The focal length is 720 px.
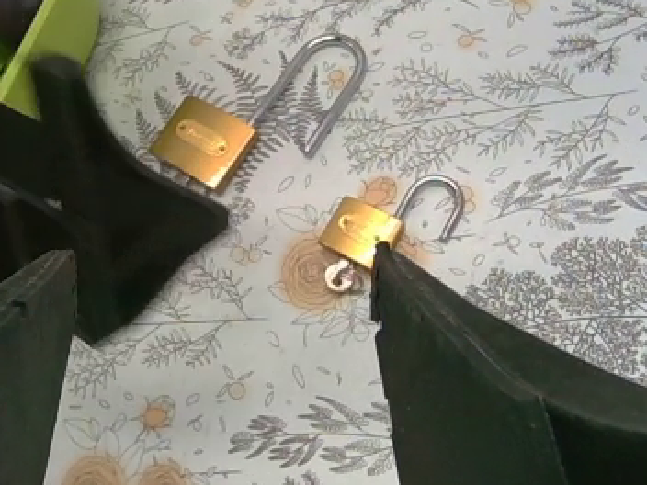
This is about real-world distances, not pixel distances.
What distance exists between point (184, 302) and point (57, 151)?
0.213 metres

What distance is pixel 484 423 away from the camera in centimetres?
9.1

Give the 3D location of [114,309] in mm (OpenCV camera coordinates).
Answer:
(-71, 23, 243)

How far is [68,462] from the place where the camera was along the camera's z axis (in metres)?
0.401

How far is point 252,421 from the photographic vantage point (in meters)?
0.385

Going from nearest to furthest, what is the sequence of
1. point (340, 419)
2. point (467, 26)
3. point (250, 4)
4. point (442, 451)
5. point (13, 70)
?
point (442, 451) → point (340, 419) → point (13, 70) → point (467, 26) → point (250, 4)

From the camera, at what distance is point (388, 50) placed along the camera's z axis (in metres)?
0.438

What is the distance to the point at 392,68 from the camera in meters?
0.434

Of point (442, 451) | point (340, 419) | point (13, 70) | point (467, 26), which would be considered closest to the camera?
point (442, 451)

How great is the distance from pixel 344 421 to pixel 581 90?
0.707 feet

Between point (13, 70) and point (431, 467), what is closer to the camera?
point (431, 467)

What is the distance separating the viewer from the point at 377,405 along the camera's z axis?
37.4 cm

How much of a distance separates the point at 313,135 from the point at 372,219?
0.219 feet

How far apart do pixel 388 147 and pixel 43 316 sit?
31.6 centimetres

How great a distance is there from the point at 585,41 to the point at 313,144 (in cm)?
16.1

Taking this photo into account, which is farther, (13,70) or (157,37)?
(157,37)

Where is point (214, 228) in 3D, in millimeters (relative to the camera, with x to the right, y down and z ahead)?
(-45, -6, 292)

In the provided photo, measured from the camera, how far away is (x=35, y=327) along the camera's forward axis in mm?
117

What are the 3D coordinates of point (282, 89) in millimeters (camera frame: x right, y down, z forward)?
(-26, -96, 445)

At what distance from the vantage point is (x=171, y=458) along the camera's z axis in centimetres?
38.9

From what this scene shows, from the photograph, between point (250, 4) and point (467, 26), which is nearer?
point (467, 26)

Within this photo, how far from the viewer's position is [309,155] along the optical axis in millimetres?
427

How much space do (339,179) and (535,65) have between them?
12.6cm
